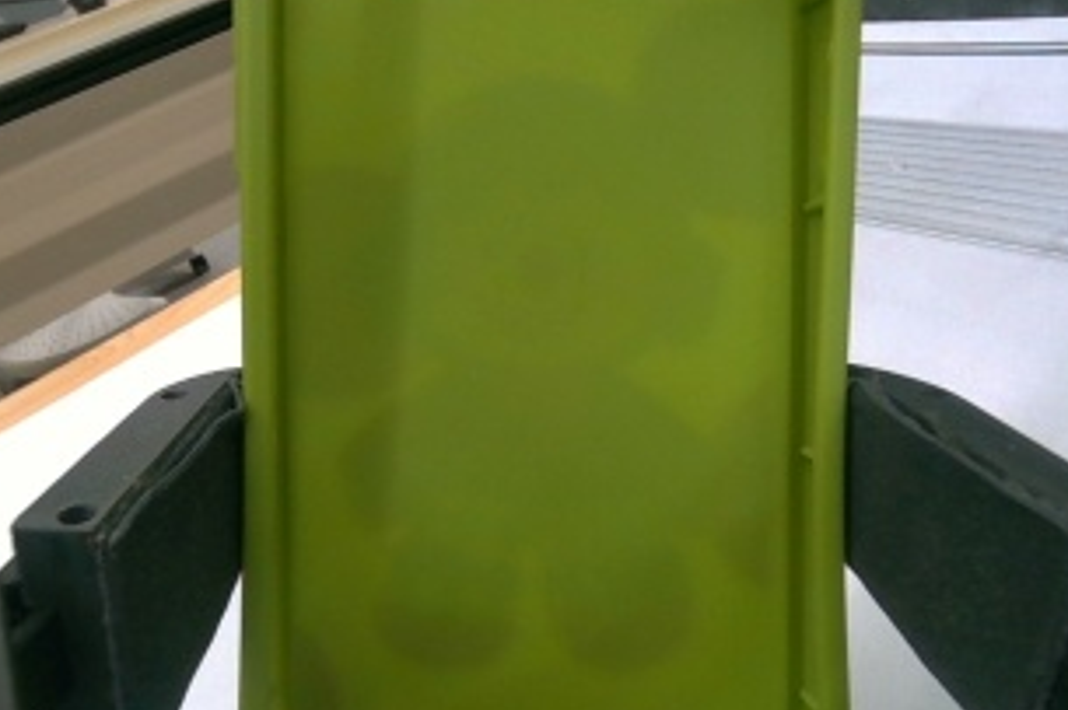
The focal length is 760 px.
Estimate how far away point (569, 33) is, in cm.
9.8
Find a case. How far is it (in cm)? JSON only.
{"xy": [544, 382], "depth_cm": 9.9}
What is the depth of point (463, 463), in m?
0.099
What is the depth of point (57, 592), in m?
0.061
